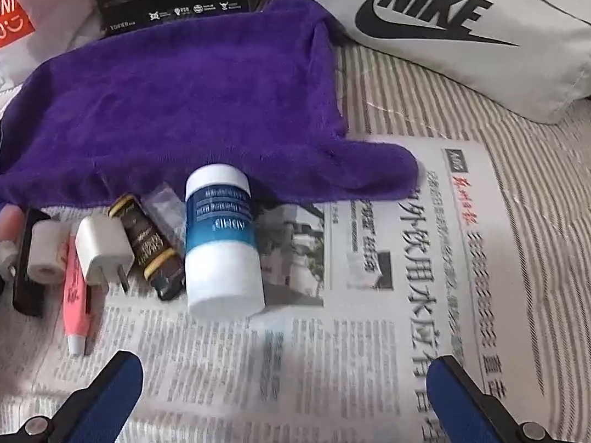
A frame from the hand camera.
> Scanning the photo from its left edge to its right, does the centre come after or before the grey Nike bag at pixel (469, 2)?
Before
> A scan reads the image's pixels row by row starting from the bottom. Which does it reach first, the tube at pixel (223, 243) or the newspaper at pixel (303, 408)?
The newspaper
